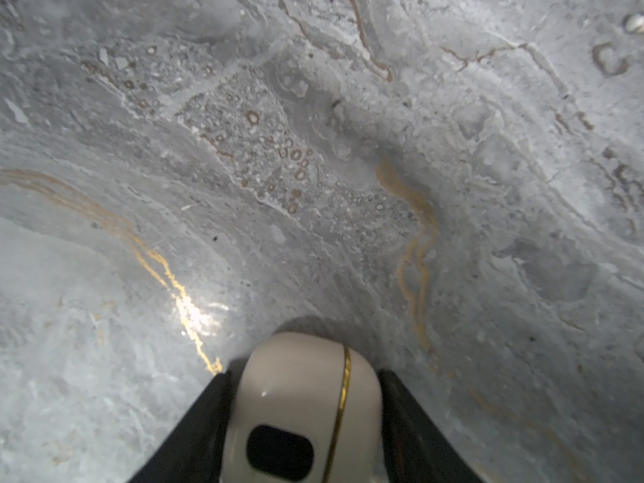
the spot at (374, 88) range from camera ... 4.0 inches
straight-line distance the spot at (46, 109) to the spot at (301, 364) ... 5.0 inches
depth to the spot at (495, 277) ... 4.1 inches
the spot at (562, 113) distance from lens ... 4.2 inches
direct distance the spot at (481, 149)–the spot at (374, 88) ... 1.8 inches
